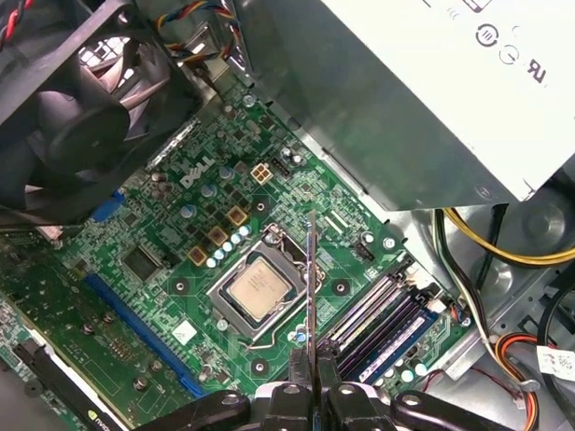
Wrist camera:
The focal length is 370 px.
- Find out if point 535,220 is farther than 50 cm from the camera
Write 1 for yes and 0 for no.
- 0
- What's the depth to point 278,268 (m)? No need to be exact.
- around 0.24 m
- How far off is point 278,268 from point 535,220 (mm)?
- around 182 mm
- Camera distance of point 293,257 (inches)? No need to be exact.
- around 10 in
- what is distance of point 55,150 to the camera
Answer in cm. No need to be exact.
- around 14 cm
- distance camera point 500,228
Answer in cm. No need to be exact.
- around 25 cm
